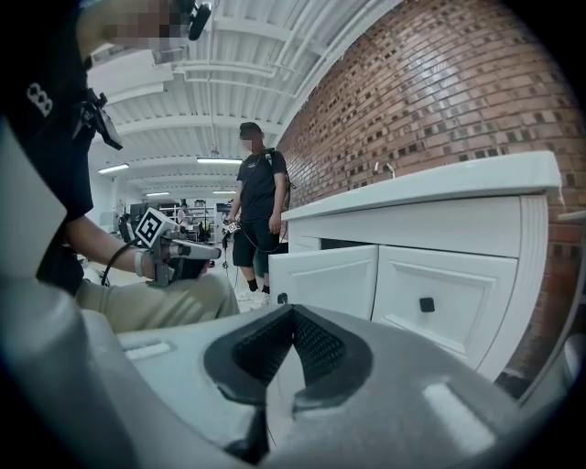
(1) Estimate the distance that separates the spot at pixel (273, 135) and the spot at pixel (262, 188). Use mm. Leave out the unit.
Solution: 2448
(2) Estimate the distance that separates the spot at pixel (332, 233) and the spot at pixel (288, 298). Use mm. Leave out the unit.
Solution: 323
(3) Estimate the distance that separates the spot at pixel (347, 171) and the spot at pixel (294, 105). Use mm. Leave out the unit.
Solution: 1774
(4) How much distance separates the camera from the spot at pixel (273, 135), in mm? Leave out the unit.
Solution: 2655
